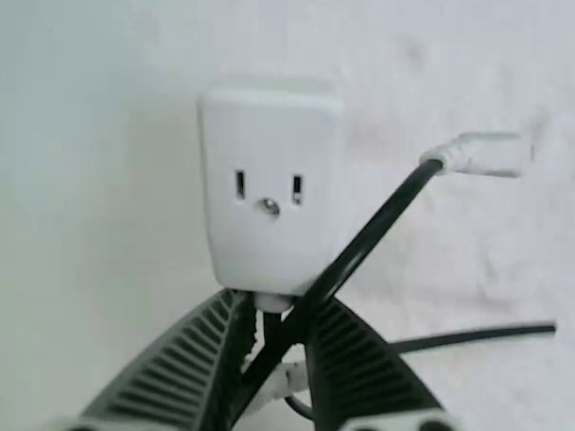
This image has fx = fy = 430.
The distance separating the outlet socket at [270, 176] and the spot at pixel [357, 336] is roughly 44 mm.
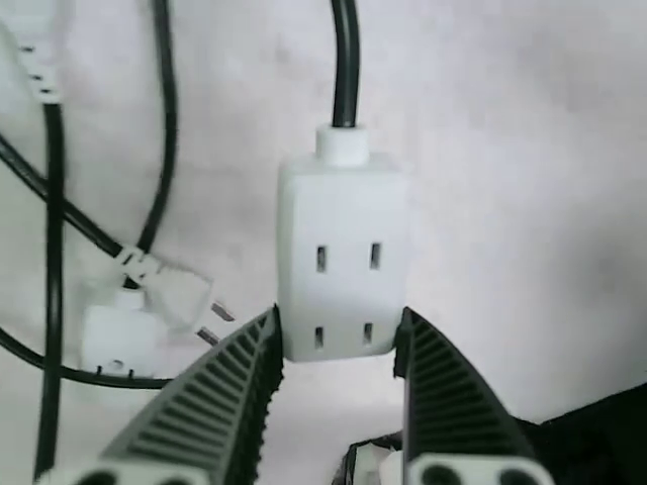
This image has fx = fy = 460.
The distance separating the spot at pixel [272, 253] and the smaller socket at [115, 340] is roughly 70 mm.
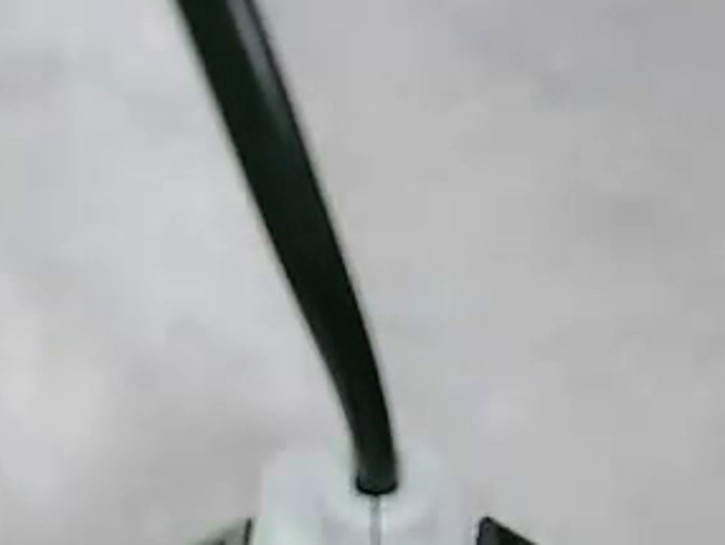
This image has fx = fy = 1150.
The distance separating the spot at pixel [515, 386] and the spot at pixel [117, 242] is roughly 47 mm.
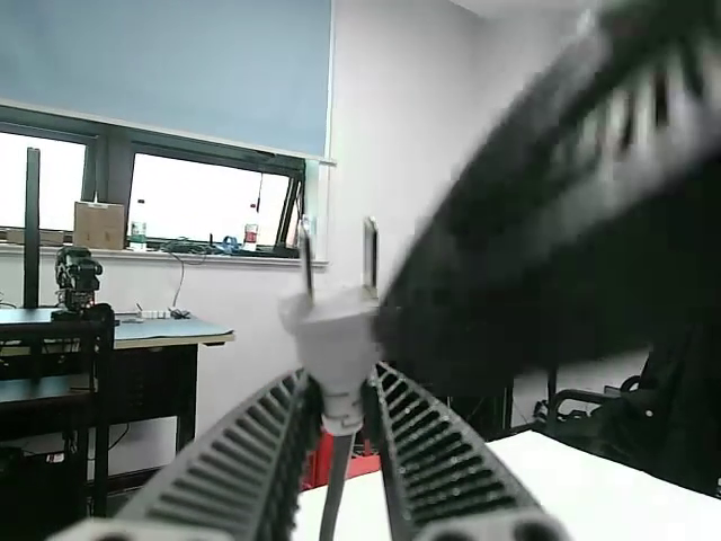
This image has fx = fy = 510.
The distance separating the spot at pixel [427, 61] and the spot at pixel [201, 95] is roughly 1247 mm.
